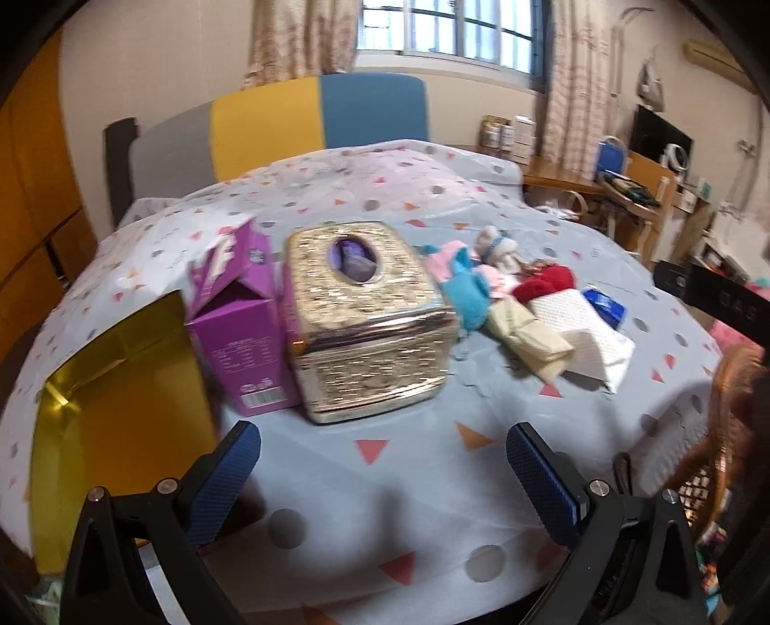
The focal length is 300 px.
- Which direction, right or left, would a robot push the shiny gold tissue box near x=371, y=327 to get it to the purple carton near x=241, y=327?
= left
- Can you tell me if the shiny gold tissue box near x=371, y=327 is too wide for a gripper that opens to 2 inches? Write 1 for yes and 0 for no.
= 1
